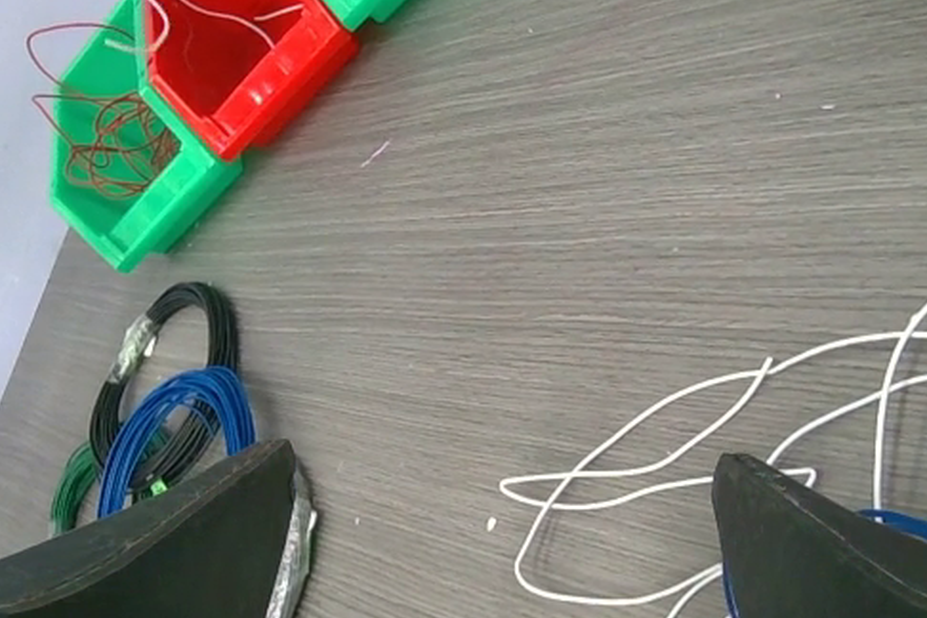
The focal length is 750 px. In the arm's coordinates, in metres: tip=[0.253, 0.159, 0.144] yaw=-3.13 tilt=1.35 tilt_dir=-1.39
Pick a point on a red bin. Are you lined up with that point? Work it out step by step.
Red bin: at (288, 65)
Where the gripper would land if lowered vertically: (737, 563)
Gap right in the picture ≈ -0.225 m
Gap up in the picture ≈ 0.311 m
Picture right, in the arm's axes = (cos(yaw), sin(yaw)) = (cos(-3.13), sin(-3.13)) = (-1.000, -0.012)
Picture up, in the arm's axes = (-sin(yaw), cos(yaw)) = (0.012, -1.000)
Move = gap right · picture right + gap up · picture up = -0.225 · (-1.000, -0.012) + 0.311 · (0.012, -1.000) = (0.229, -0.308) m
Target = tip + move = (0.253, 0.159) + (0.229, -0.308) = (0.482, -0.149) m
Distance to move = √(0.229² + (-0.308)²) = 0.384 m
Lined up (within 0.02 m)? 0.384 ≥ 0.02, so no
